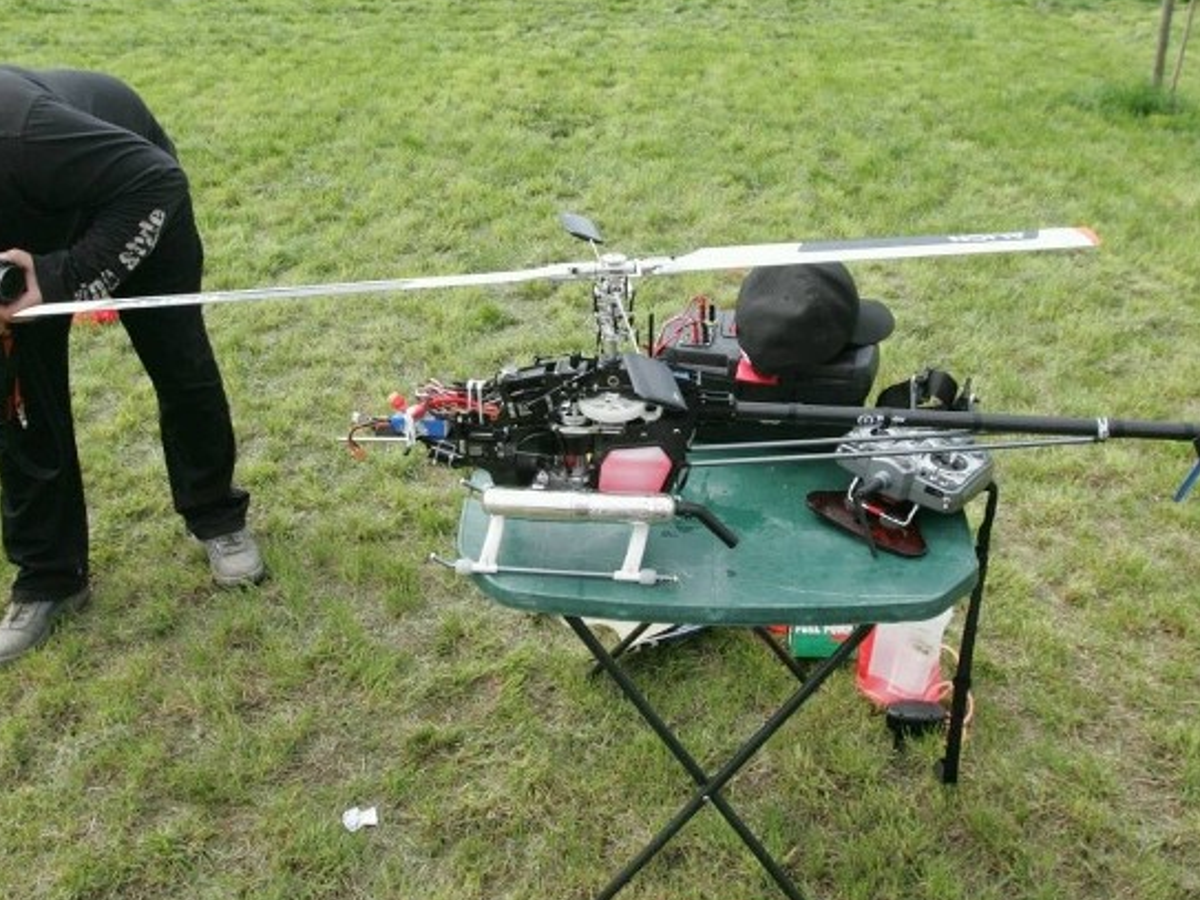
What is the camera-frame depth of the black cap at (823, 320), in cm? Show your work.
Edge pixels: (734, 320), (892, 320)
Physical span parallel to the image plane ≈ 38.5 cm
Span in pixels = 892 − 734 = 158 px
Focal length ≈ 960 px
Distance = focal length × physical span ÷ span in pixels = 960 × 38.5 ÷ 158 = 233.9 cm
